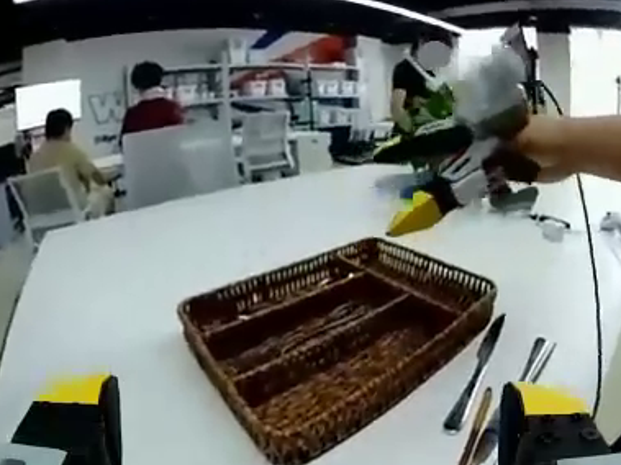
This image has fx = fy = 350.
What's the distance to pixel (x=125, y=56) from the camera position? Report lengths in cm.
About 359.4 cm from the camera.
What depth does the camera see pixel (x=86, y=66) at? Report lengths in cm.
It's roughly 333.5 cm from the lens.
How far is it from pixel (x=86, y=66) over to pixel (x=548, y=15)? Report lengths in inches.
roughly 238.7 in
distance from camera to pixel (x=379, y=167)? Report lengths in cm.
Pixel (x=379, y=167) sits about 145.0 cm away.
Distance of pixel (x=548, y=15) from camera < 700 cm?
Yes
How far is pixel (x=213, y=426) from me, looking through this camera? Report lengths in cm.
Roughly 29.3 cm from the viewpoint.
